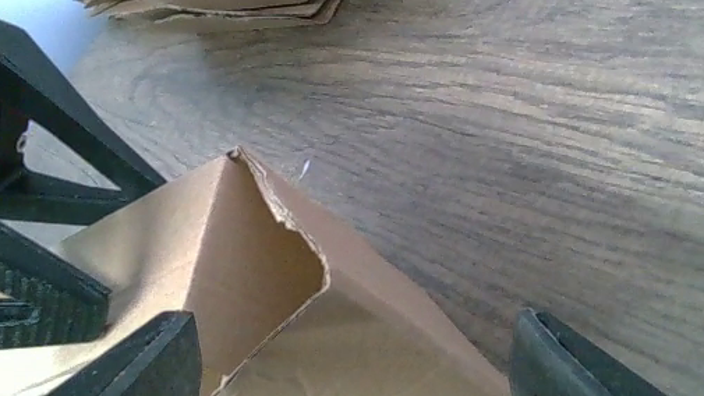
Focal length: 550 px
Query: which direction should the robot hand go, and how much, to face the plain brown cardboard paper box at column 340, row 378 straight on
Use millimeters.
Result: 3 to the left and 28 down
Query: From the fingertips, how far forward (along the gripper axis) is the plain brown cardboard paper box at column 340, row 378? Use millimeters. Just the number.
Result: 18
